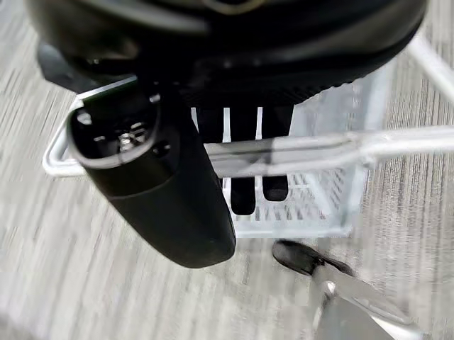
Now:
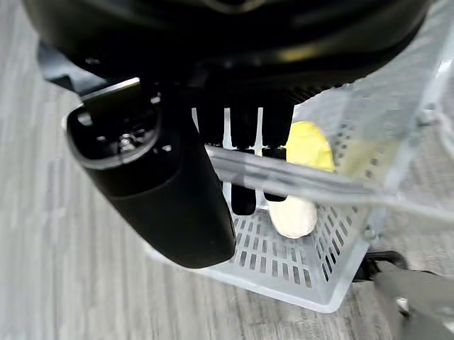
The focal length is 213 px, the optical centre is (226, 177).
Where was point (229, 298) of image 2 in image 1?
hidden
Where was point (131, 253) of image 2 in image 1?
hidden
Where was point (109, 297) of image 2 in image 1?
[98, 207]
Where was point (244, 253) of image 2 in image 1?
hidden
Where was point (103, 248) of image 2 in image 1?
hidden
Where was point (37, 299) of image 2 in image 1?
[43, 184]
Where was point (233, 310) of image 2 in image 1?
hidden
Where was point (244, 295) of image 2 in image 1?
hidden
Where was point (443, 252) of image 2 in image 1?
[396, 294]
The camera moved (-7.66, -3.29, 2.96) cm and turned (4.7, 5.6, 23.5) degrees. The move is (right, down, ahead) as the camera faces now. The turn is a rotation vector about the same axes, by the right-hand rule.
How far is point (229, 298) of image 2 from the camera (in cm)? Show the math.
Same point in image 1: hidden, so can't triangulate
Depth by eye ≈ 66.7 cm
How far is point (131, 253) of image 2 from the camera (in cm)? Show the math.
Same point in image 1: hidden, so can't triangulate
Depth by eye ≈ 82.3 cm
